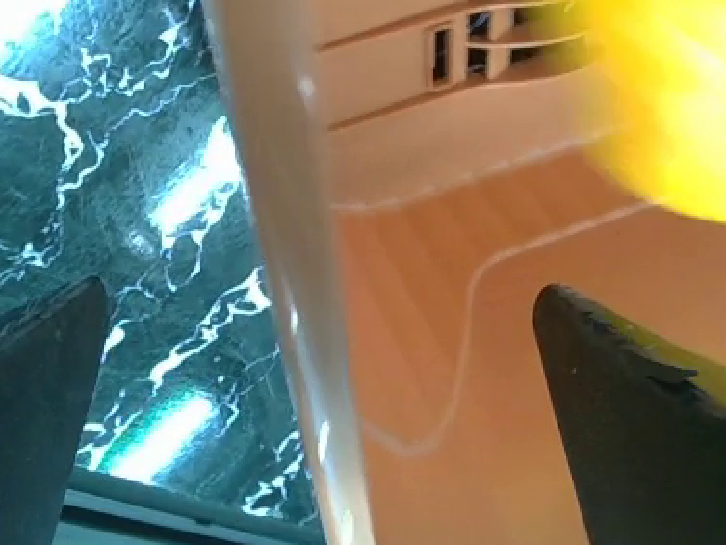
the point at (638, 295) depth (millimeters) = 265
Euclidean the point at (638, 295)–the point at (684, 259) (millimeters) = 26
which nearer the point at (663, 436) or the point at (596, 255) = point at (663, 436)
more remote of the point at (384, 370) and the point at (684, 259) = point at (684, 259)
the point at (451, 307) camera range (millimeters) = 262
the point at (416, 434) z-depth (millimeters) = 221
